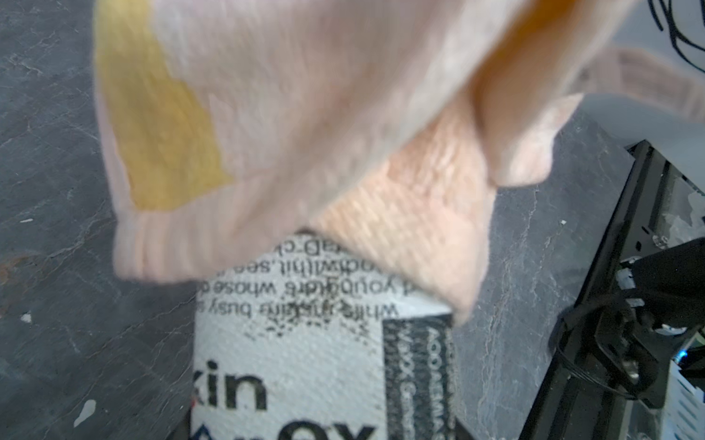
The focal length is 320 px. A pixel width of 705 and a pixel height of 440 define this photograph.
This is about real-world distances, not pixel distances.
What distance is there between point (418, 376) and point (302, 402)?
0.023 metres

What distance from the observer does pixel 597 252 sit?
366 millimetres

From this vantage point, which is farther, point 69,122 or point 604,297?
point 604,297

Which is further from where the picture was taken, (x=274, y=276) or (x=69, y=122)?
(x=69, y=122)

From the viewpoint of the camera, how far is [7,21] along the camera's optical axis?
209 mm

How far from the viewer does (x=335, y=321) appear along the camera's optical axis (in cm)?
6.1

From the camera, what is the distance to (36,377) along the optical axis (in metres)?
0.135

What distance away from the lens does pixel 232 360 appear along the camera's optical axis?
0.060 metres

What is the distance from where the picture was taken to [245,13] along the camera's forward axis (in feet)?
0.195

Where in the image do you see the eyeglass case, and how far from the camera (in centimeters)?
(313,384), 6.0 centimeters

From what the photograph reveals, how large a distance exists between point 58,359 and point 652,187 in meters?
0.652

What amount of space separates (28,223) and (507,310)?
1.100 ft

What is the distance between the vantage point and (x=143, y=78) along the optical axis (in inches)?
2.47

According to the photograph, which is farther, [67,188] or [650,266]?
[650,266]

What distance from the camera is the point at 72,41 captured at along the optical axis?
223 millimetres

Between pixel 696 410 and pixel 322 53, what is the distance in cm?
43.1

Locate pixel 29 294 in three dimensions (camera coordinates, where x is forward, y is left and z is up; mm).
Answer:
(147, 168, -36)

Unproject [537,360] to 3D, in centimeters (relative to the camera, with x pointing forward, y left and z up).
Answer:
(26.2, -14.3, -10.4)
